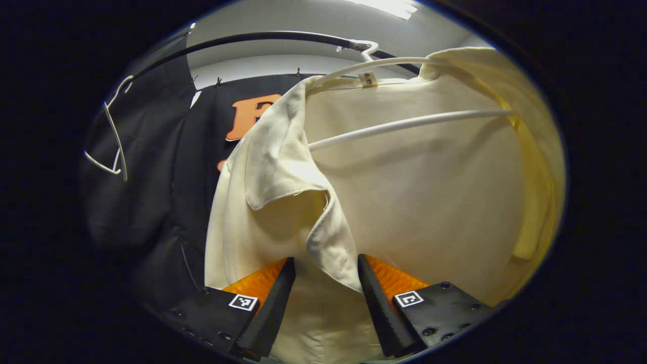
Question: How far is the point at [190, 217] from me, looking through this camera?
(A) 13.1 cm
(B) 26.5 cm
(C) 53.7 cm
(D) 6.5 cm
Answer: C

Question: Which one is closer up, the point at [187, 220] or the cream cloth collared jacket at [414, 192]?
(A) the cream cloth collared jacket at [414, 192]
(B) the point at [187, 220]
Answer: A

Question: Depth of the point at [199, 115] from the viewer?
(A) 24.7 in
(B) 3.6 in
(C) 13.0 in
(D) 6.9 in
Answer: A

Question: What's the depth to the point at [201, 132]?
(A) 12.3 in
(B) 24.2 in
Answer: B

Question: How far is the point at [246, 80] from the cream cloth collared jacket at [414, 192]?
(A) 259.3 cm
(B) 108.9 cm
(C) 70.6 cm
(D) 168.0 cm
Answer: B

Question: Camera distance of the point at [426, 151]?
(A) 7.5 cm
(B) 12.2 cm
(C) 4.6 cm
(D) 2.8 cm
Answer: B

